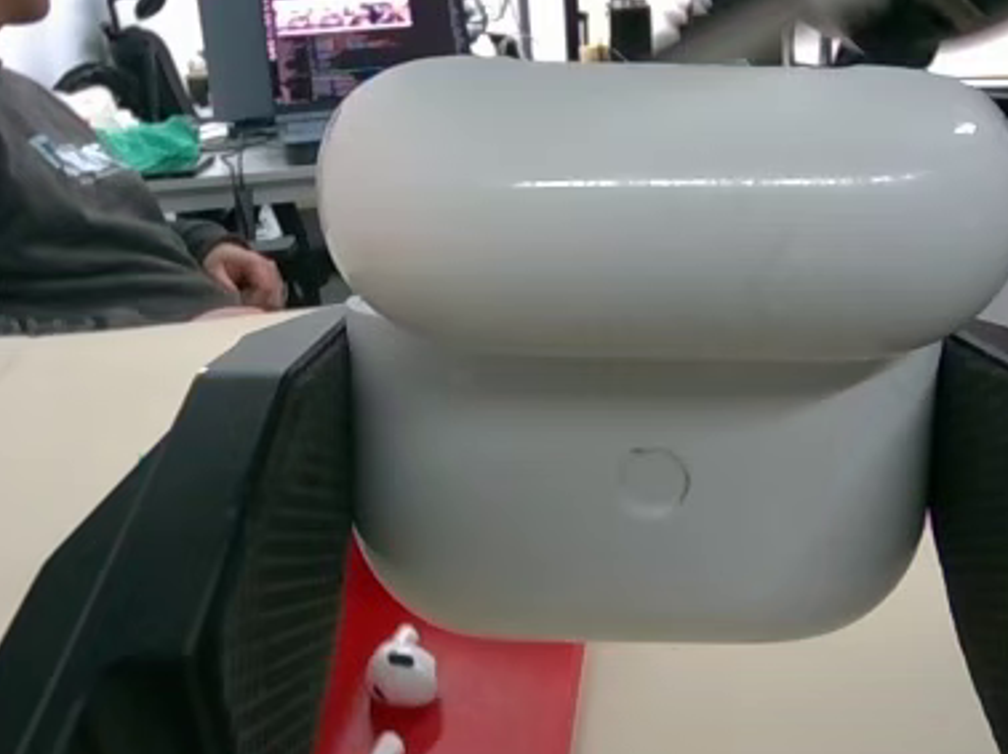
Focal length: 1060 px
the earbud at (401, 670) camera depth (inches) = 12.2
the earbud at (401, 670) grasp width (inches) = 0.8
